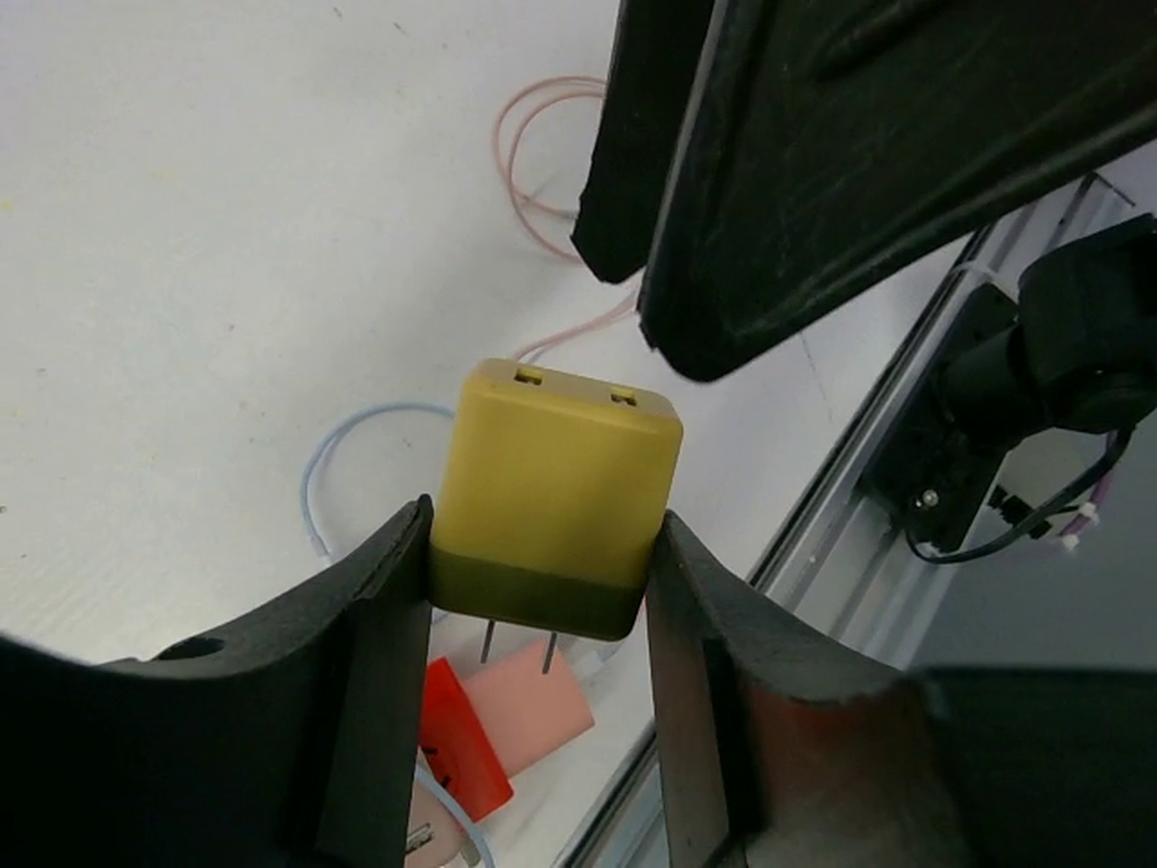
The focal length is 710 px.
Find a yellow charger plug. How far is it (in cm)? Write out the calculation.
Position in the image: (552, 489)
Edges: (523, 624), (581, 376)
Span in pixels = √((581 − 523)² + (624 − 376)²) = 255 px
Real span ≈ 4.7 cm
Distance from the camera = focal length × real span / span in pixels = 710 × 4.7 / 255 = 13.1 cm
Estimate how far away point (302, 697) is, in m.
0.070
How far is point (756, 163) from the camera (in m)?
0.076
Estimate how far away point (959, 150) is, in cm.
7.5
